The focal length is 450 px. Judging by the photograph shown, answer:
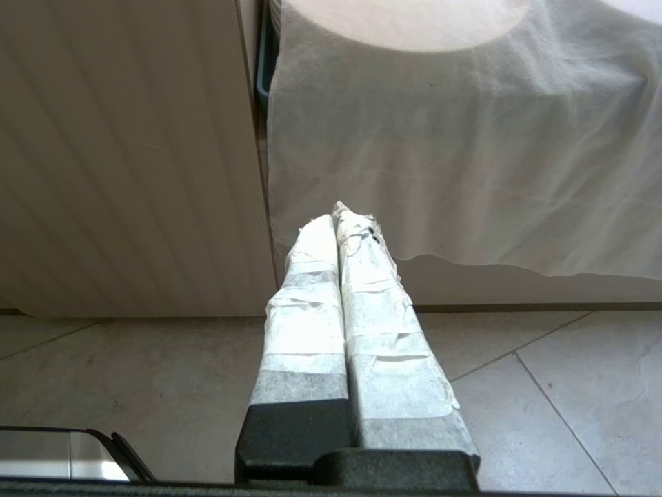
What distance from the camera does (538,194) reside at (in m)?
0.46

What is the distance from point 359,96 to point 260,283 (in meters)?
0.31

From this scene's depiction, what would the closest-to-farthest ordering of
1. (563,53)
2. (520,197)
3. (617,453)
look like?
(563,53), (520,197), (617,453)

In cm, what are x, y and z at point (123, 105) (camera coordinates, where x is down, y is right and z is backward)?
(-11.2, -16.3, -33.2)

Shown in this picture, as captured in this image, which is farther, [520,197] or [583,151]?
[520,197]

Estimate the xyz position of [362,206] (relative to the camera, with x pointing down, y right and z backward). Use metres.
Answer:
(-0.044, 0.031, -0.464)

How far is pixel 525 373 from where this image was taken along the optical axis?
698 millimetres

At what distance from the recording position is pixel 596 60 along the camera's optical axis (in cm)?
38.7

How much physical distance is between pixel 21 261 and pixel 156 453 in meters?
0.33

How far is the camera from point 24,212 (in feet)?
1.45

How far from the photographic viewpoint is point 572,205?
0.47 meters

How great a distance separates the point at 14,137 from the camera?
0.35 m

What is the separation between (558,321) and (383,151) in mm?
514

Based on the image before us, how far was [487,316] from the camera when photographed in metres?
0.75

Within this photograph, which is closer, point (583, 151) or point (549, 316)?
point (583, 151)

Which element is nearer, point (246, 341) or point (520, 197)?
point (520, 197)

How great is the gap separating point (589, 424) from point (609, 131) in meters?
0.46

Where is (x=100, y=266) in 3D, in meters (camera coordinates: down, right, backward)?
(0.023, -0.297, -0.542)

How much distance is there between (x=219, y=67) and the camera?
309 millimetres

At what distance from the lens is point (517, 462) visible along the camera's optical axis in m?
0.63

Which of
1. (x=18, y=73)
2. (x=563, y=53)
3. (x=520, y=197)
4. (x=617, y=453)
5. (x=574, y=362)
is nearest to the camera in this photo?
(x=18, y=73)

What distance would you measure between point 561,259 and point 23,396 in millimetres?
796

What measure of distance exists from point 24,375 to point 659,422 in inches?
38.24
